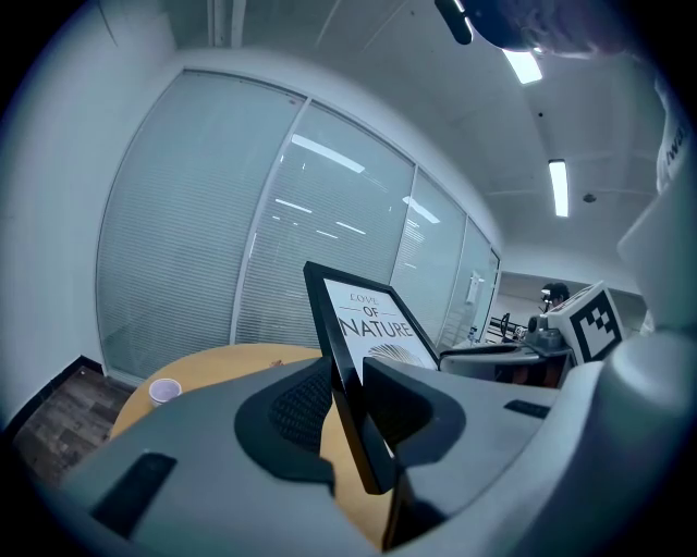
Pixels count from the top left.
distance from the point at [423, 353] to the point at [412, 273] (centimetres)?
150.1

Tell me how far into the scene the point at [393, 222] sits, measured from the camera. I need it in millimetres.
1360

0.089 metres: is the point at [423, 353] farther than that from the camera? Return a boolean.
True

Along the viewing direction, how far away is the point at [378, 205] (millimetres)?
1266

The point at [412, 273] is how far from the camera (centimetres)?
154.9

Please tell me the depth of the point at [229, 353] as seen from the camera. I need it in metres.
0.581

